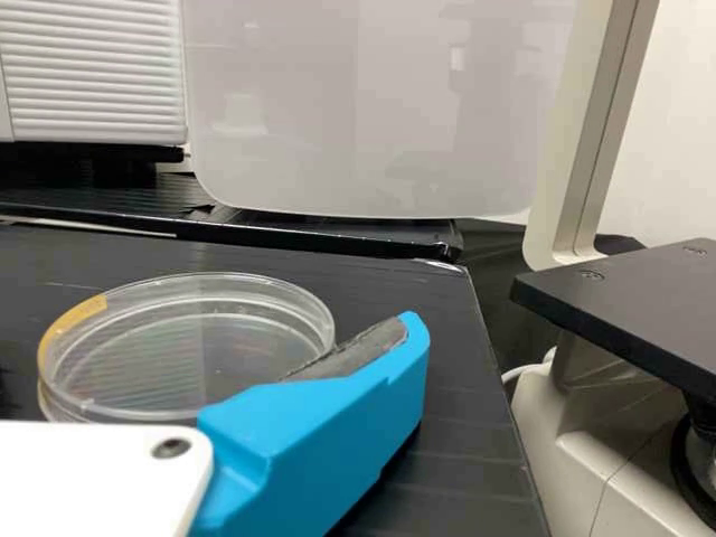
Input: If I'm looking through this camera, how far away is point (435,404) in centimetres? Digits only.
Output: 17.2
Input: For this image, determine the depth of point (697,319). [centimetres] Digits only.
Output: 20.4
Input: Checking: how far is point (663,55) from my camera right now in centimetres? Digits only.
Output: 83.8
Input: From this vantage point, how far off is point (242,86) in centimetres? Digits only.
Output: 34.4
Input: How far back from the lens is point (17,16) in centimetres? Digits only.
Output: 42.7
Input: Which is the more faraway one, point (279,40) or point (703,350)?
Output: point (279,40)
